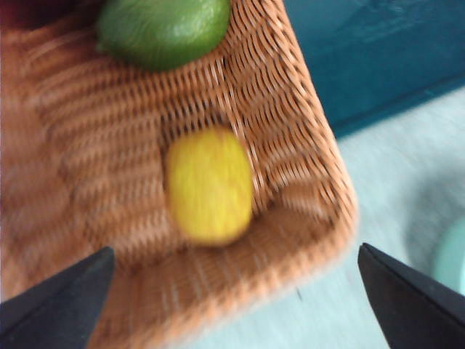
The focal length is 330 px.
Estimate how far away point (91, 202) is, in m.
0.224
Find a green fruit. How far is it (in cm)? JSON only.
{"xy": [155, 34], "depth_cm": 19.1}
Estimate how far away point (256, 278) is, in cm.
18.7
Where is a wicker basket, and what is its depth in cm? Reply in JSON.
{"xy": [91, 121], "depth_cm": 22.7}
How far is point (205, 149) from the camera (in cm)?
19.5
